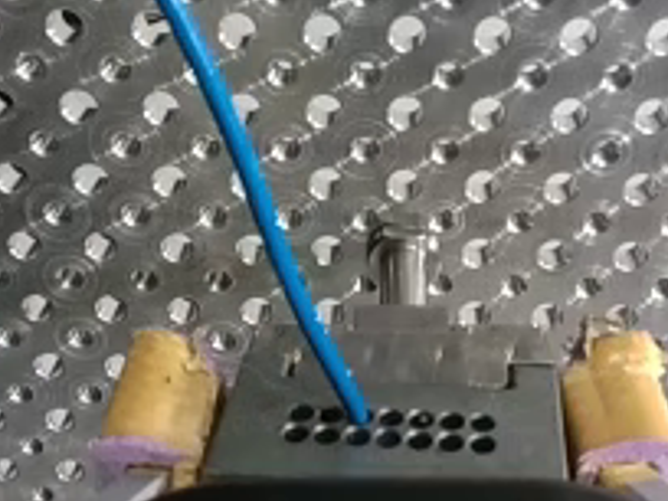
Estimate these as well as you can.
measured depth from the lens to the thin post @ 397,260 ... 25 centimeters
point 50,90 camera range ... 24 centimeters
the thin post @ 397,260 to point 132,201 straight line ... 7 centimeters
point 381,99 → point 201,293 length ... 7 centimeters
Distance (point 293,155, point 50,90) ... 6 centimeters
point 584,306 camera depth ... 26 centimeters
